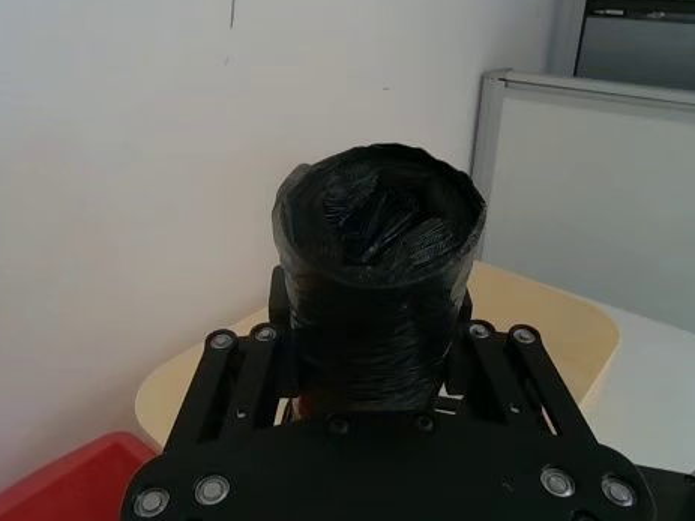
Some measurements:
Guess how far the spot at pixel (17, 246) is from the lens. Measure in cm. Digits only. 34.0
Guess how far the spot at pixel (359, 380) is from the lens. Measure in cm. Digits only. 14.4
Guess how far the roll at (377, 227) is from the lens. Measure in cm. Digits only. 14.4
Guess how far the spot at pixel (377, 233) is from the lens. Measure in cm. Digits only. 14.3
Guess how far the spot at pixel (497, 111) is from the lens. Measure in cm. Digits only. 82.3
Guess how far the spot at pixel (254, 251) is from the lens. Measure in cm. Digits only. 51.8
